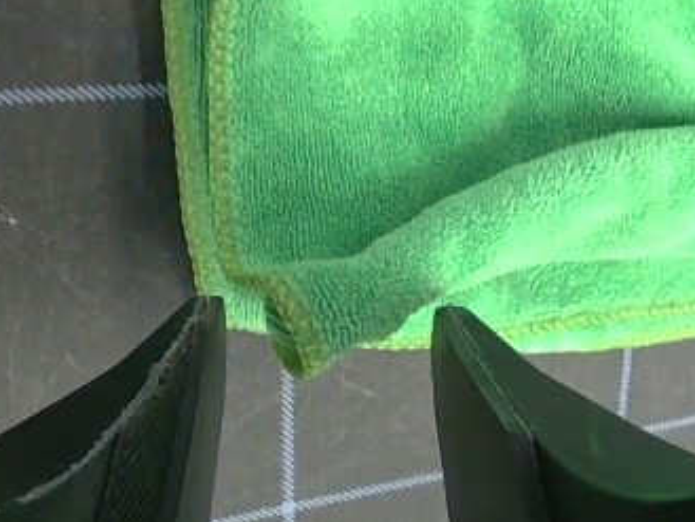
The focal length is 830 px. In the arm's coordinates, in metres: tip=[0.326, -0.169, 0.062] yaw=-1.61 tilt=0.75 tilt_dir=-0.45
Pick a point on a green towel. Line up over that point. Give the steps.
Green towel: at (594, 66)
Where the gripper would land: (327, 319)
Offset right in the picture ≈ 0.077 m
Offset up in the picture ≈ 0.044 m
Picture right, in the arm's axes = (cos(yaw), sin(yaw)) = (cos(-1.61), sin(-1.61)) = (-0.039, -0.999)
Picture up, in the arm's axes = (-sin(yaw), cos(yaw)) = (0.999, -0.039)
Move = offset right * picture right + offset up * picture up = 0.077 * (-0.039, -0.999) + 0.044 * (0.999, -0.039) = (0.041, -0.079) m
Target = tip + move = (0.326, -0.169) + (0.041, -0.079) = (0.367, -0.248) m
Length of the move = sqrt(0.041^2 + (-0.079)^2) = 0.089 m
Lined up already (within 0.02 m)? 0.089 >= 0.02, so no
